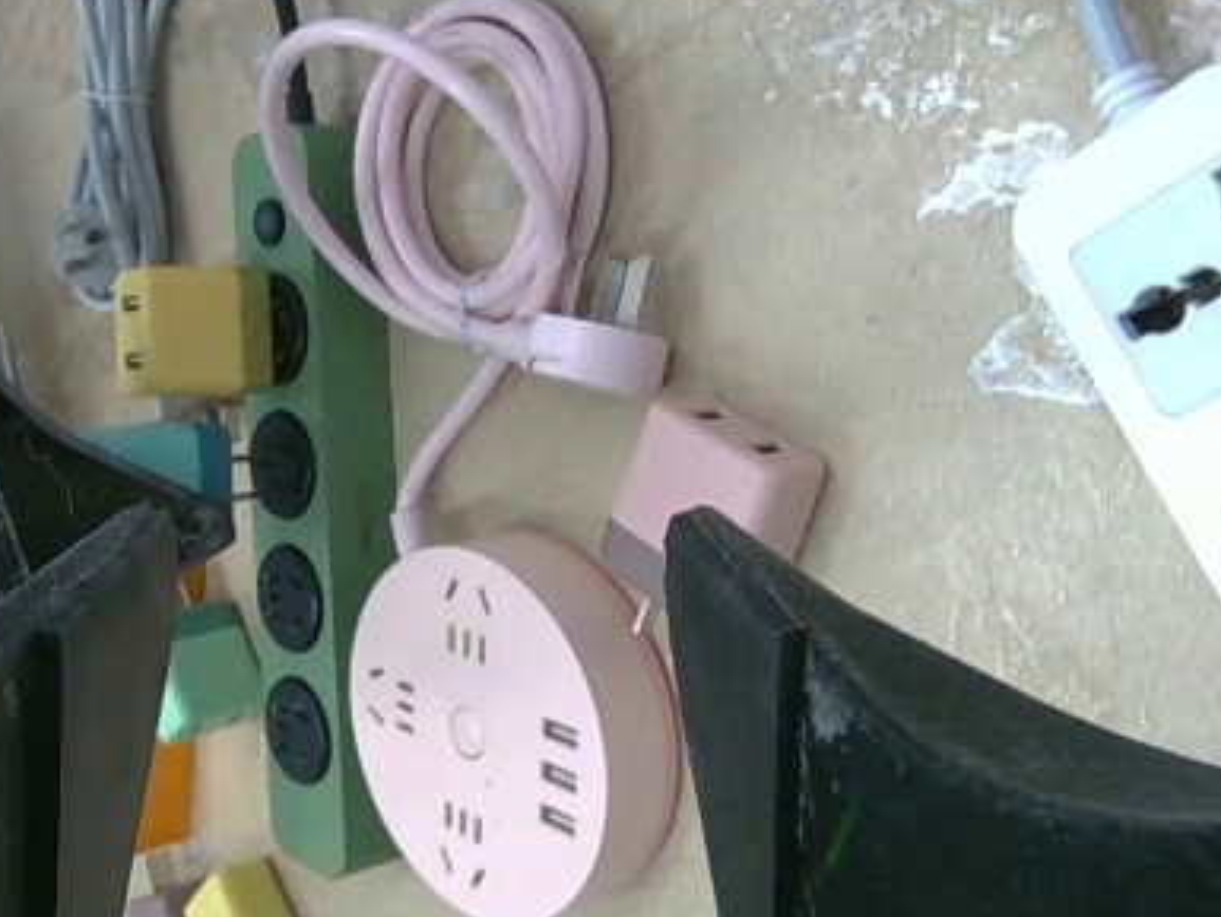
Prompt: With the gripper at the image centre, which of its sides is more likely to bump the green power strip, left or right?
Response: left

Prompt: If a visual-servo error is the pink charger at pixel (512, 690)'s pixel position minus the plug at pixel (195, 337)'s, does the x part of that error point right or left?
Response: right

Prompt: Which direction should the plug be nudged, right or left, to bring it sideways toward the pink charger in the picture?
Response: right

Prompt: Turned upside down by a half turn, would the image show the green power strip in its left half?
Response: no

